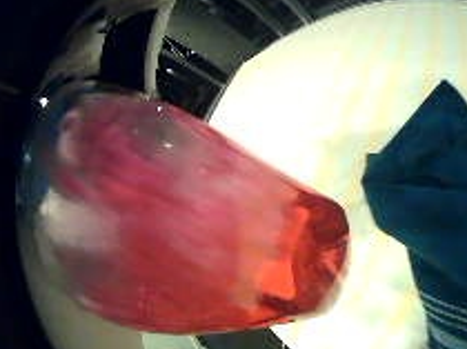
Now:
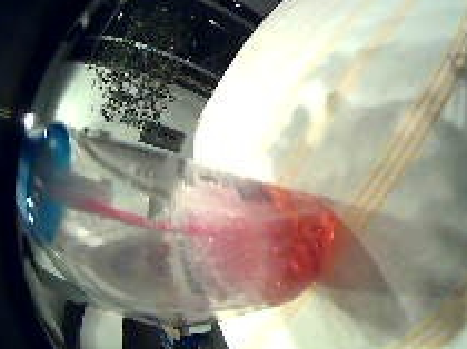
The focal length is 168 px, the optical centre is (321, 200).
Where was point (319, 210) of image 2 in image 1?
[326, 233]
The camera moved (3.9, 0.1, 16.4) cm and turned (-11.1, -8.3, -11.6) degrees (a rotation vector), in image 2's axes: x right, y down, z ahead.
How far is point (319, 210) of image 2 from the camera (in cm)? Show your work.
Match in image 1: (326, 233)
Lens distortion: small
Without the rotation = (326, 233) rotated by (11.1, 8.3, 11.6) degrees = (347, 203)
Disparity in x = 347 - 319 = 28 px
Pixels from centre = 347 - 321 = 26 px
Depth = (focal length * move right - pixels from centre * move ahead) / disparity = (168 * 3.9 - 26 * 16.4) / 28 = (655.2 - 426.4) / 28 = 228.8 / 28 = 8.2 cm
